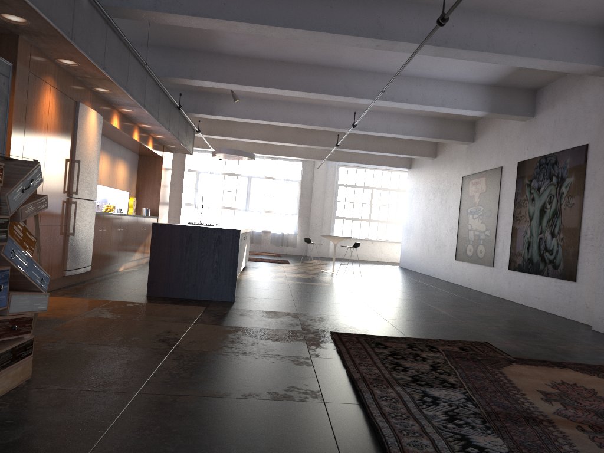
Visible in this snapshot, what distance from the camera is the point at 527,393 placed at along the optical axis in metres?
3.63

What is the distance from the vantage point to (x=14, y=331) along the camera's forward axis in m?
2.95

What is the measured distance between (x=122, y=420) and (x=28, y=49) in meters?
4.45

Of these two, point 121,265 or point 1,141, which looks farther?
point 121,265

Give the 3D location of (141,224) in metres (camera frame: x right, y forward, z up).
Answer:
(-3.74, 10.70, 0.28)

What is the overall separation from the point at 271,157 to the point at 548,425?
18474 mm

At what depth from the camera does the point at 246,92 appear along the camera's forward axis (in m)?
11.6

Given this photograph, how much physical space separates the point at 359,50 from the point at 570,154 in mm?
3782

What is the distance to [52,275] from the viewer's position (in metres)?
6.44

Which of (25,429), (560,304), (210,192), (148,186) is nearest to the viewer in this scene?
(25,429)

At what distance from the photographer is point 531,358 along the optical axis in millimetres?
4941

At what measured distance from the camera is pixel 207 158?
20320 mm

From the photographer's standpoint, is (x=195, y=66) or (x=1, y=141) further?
(x=195, y=66)

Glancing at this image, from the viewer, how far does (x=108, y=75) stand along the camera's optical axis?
6424 mm

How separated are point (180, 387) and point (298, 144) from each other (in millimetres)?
12396

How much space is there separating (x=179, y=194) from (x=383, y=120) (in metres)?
8.16

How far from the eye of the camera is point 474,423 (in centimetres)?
294

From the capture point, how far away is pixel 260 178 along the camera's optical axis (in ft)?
67.3

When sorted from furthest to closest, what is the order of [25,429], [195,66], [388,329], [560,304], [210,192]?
1. [210,192]
2. [195,66]
3. [560,304]
4. [388,329]
5. [25,429]

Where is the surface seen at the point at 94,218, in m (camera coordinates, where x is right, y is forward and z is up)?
(-3.38, 7.69, 0.29)

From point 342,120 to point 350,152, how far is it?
5.83m

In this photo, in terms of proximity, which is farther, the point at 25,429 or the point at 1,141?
the point at 1,141

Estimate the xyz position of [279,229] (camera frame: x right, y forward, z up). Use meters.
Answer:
(-1.74, 20.45, 0.34)
